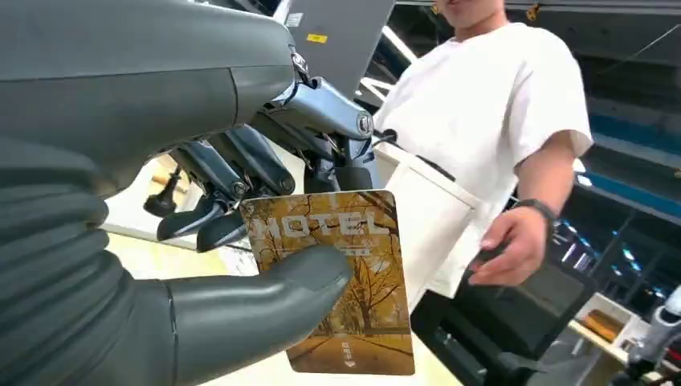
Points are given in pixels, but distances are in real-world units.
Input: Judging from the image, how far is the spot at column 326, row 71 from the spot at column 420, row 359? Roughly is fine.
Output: They're about 0.50 metres apart.
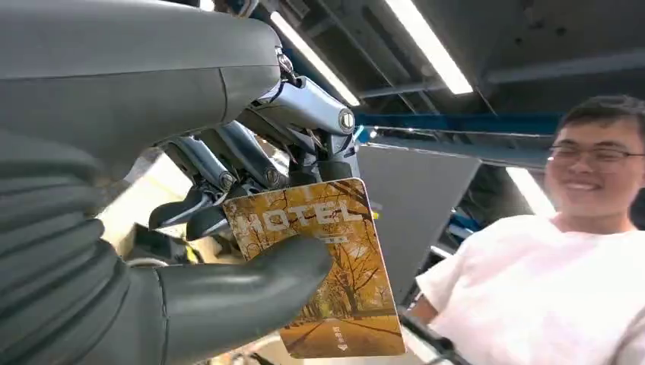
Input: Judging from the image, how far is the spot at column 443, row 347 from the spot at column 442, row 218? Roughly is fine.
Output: They're about 0.17 metres apart.
